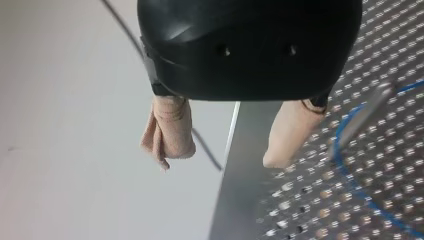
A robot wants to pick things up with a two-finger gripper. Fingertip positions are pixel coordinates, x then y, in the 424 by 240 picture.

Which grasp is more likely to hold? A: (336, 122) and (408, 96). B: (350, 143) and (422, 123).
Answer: A

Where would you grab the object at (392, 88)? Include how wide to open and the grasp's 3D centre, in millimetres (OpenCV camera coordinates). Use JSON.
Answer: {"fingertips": [[349, 112], [393, 101]], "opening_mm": 32, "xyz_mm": [113, -16, 221]}

